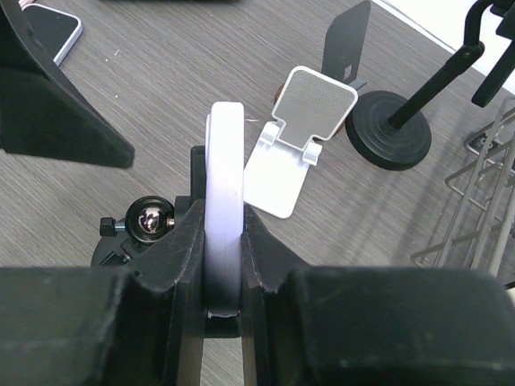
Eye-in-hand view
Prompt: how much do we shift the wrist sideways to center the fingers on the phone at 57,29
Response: It's 206mm to the left.

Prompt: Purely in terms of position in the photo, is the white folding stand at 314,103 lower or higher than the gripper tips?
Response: In the photo, the white folding stand at 314,103 appears higher than the gripper tips.

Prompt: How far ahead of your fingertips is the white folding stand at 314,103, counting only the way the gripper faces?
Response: I'd say 178mm.

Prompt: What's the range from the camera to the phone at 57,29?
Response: Estimated at 421mm.

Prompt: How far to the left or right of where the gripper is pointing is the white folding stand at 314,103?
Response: My estimate is 82mm to the right.

